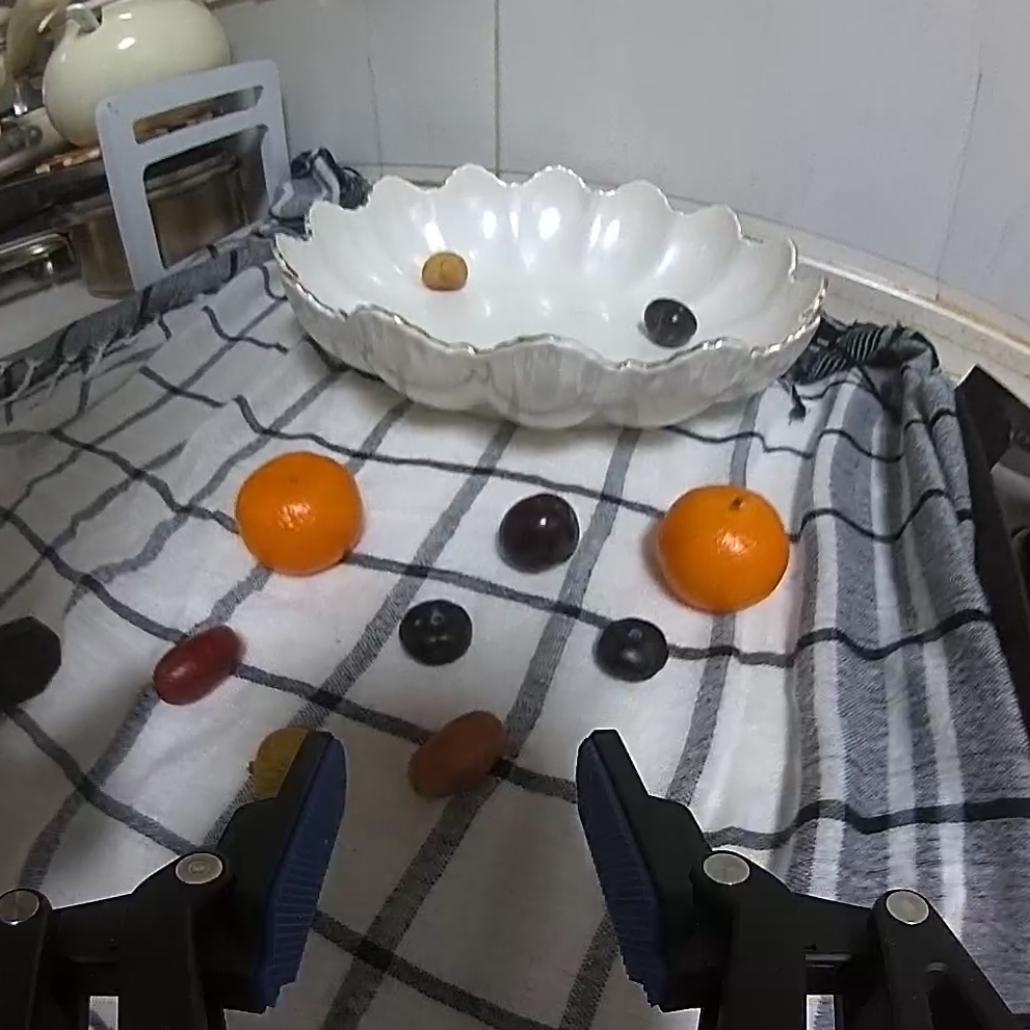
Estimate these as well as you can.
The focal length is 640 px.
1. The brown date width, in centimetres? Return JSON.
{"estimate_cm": 1.9}
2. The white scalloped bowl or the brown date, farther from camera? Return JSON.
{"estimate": "white scalloped bowl"}
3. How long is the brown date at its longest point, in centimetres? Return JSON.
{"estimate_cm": 3.0}
